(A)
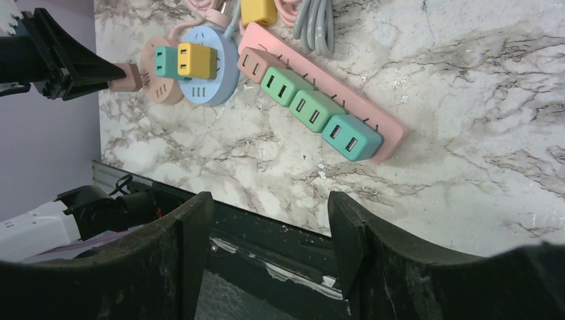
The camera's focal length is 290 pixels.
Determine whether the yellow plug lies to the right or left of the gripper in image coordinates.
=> Left.
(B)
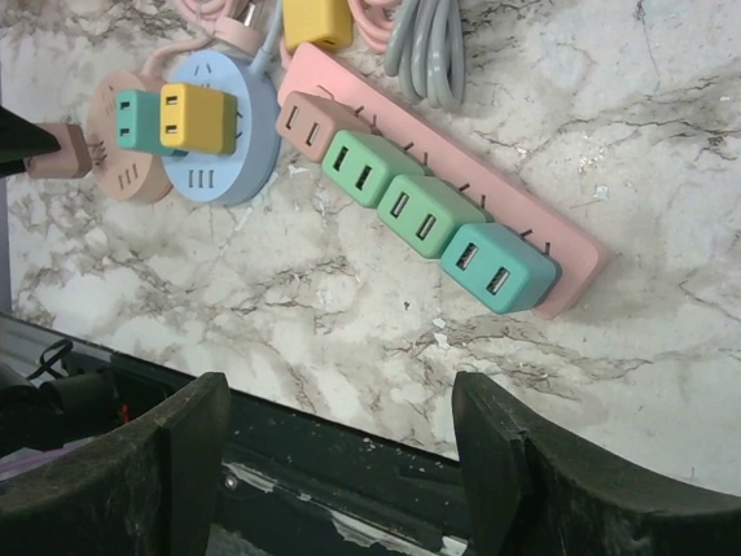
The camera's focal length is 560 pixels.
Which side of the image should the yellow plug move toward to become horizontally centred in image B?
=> Right.
